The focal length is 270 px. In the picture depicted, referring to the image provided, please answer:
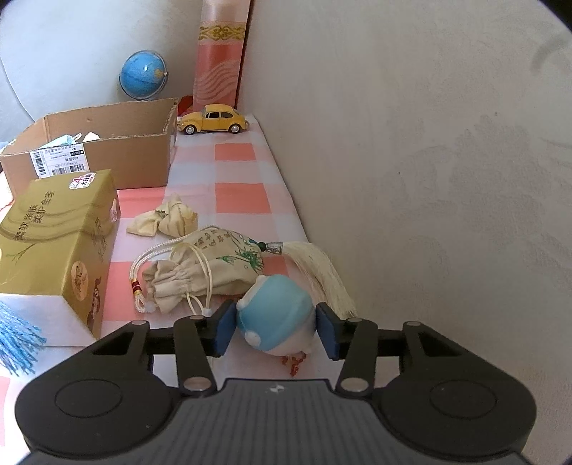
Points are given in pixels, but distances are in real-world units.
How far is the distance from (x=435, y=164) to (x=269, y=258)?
148 millimetres

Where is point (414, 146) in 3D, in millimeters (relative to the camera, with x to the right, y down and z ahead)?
(71, -51, 120)

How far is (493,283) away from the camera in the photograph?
79 mm

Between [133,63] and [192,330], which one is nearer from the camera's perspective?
[192,330]

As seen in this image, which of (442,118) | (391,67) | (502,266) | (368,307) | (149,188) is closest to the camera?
(502,266)

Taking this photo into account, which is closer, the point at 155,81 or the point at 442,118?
the point at 442,118

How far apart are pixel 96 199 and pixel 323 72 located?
0.727 ft

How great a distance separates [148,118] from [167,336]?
339 mm

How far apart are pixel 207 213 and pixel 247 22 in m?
0.738

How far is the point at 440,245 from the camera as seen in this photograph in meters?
0.108

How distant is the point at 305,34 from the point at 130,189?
270mm

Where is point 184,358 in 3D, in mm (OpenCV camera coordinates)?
(-28, 35, 72)

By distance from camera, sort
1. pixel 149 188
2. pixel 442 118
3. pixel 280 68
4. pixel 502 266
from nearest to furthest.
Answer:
1. pixel 502 266
2. pixel 442 118
3. pixel 149 188
4. pixel 280 68

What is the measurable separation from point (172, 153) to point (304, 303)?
27.0cm

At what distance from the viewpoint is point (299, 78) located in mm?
268

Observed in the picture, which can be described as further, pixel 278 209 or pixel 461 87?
pixel 278 209

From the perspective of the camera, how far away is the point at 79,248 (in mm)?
125

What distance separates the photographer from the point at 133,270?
184 millimetres

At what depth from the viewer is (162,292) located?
14.6 cm

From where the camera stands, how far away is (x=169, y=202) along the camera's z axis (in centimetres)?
21.2

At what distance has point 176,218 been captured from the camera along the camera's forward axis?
20.1cm

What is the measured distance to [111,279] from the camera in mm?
175

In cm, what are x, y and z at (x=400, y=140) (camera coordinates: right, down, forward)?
(6.8, -5.8, 12.9)
